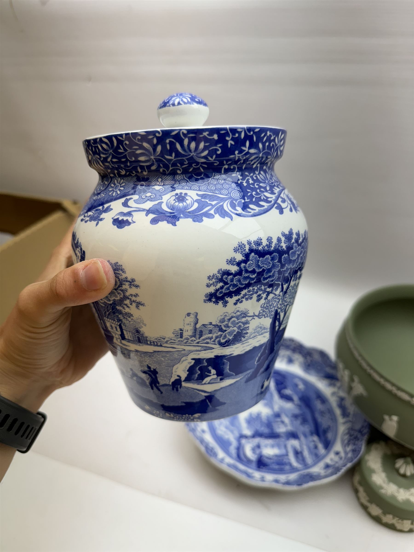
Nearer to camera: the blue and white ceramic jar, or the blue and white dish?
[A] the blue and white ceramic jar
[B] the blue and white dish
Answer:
A
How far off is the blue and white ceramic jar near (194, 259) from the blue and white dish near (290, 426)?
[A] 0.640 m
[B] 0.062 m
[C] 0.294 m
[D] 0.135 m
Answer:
C
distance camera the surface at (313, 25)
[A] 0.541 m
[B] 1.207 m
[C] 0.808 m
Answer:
A
